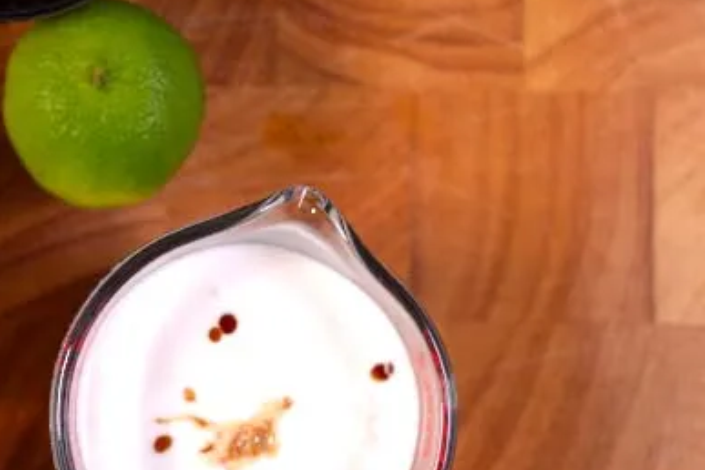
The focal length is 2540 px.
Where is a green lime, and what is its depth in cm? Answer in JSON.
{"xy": [102, 102], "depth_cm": 59.9}
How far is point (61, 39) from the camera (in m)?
0.612
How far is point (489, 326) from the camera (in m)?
0.658
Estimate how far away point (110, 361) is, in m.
0.613
